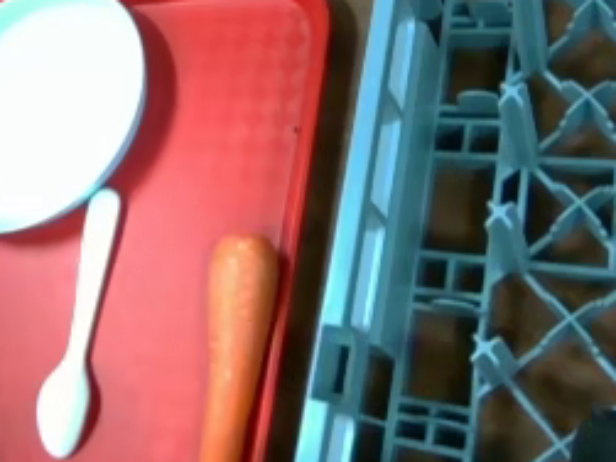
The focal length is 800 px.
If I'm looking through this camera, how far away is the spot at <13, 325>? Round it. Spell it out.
Forty-eight centimetres.
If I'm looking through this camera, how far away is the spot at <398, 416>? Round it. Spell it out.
Thirty-nine centimetres.
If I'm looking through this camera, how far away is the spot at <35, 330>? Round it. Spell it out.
Forty-eight centimetres.
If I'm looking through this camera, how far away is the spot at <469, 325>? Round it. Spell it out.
Thirty-nine centimetres.
